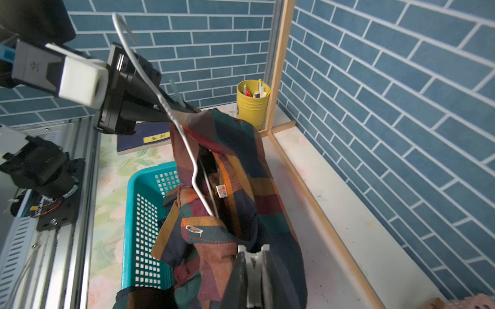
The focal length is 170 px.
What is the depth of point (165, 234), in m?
0.35
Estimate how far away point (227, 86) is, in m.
0.79
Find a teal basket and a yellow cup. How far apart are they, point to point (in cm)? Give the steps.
Teal basket: at (145, 272), depth ≈ 31.8 cm
Yellow cup: at (251, 106), depth ≈ 59.2 cm
Offset across the image ≈ 41.3 cm
Depth offset = 59.2 - 31.8 = 27.4 cm
Distance = √(offset across the image² + depth offset²) = √(41.3² + 27.4²) = 49.6 cm
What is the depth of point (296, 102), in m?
0.73
